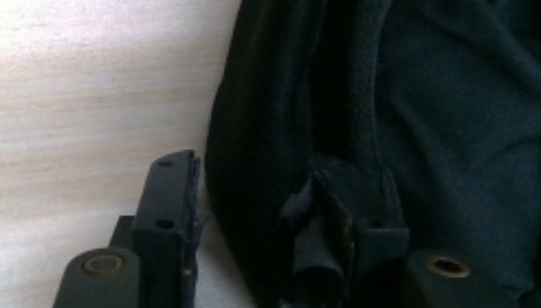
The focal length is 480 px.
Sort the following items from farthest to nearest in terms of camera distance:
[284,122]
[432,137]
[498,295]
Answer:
[432,137] → [284,122] → [498,295]

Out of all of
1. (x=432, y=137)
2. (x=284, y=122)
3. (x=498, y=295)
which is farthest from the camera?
(x=432, y=137)

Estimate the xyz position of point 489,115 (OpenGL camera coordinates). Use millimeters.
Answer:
(67, 12, -158)

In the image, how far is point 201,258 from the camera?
0.446 feet

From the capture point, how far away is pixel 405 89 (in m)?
0.150

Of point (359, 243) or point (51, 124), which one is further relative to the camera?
point (51, 124)

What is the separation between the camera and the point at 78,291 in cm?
6.3

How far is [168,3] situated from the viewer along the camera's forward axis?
13.0 cm

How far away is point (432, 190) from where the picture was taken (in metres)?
0.150

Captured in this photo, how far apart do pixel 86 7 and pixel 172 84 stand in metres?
0.030

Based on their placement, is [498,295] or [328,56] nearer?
[498,295]

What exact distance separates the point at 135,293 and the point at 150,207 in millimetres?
20

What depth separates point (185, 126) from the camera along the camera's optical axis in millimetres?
134

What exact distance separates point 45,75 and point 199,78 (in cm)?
4.1

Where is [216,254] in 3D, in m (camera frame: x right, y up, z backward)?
(-0.016, -0.030, -0.139)

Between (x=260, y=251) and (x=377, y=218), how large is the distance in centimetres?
3.9

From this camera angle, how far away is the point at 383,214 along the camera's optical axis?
84 millimetres

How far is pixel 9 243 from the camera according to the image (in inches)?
4.59

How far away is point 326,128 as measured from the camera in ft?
0.398

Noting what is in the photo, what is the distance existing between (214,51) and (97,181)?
0.161 feet

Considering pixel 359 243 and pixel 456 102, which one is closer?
pixel 359 243

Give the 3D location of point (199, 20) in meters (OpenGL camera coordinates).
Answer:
(-0.020, 0.037, -0.134)
